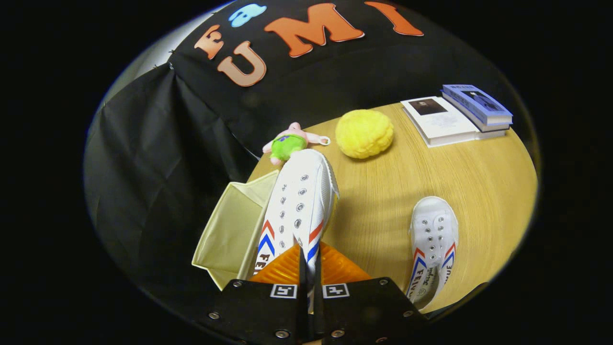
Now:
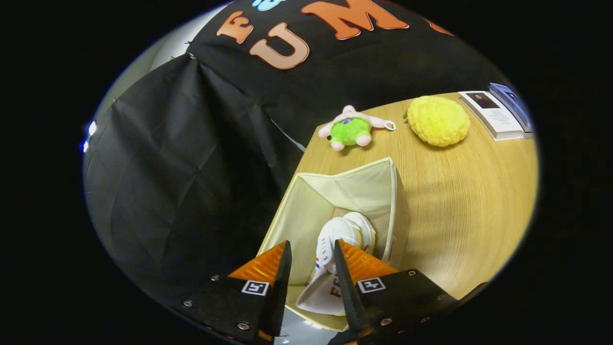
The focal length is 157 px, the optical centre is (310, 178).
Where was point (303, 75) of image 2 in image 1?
[261, 92]
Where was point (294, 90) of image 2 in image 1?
[252, 106]
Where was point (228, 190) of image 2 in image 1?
[191, 198]
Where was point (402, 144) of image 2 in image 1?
[330, 157]
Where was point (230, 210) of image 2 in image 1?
[192, 216]
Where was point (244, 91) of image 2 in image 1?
[210, 106]
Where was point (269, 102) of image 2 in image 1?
[231, 117]
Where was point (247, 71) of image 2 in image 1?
[214, 85]
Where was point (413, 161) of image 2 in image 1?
[334, 173]
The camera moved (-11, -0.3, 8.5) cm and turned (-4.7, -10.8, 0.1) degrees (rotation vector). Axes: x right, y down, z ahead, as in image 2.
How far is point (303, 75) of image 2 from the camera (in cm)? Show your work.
Same point in image 1: (261, 92)
Lens distortion: too large to triangulate
Estimated depth ~ 65.2 cm
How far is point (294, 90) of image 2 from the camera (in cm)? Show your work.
Same point in image 1: (252, 106)
Lens distortion: too large to triangulate
Estimated depth ~ 75.6 cm
